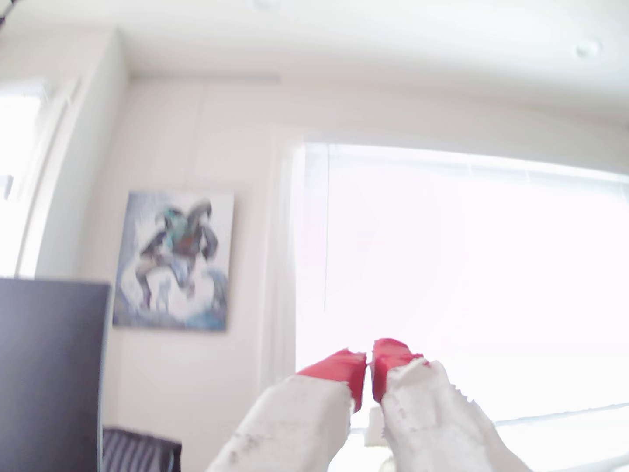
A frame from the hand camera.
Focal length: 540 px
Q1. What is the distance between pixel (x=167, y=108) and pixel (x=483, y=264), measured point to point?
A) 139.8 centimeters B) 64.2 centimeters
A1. A

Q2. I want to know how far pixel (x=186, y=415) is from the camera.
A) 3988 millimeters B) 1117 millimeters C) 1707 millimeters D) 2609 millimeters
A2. C

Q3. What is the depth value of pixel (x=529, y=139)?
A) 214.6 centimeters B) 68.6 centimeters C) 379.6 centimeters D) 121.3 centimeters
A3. A

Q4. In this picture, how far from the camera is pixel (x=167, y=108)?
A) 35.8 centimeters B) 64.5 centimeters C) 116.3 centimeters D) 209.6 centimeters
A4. D

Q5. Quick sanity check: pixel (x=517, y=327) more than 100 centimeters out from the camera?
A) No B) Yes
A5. B

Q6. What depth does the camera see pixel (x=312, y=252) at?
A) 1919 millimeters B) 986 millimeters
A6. A

